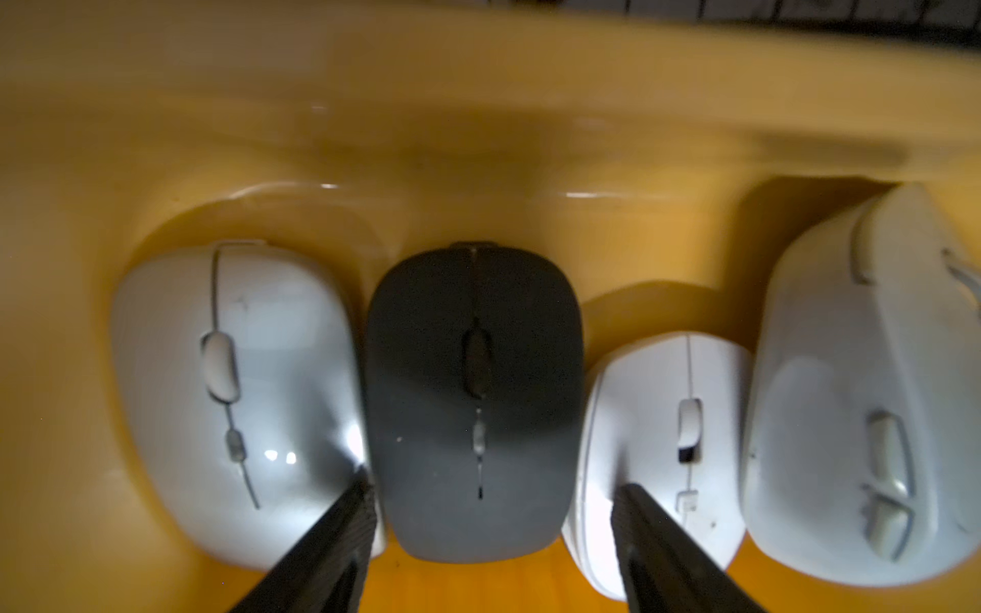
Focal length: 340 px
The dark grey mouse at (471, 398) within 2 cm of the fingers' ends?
No.
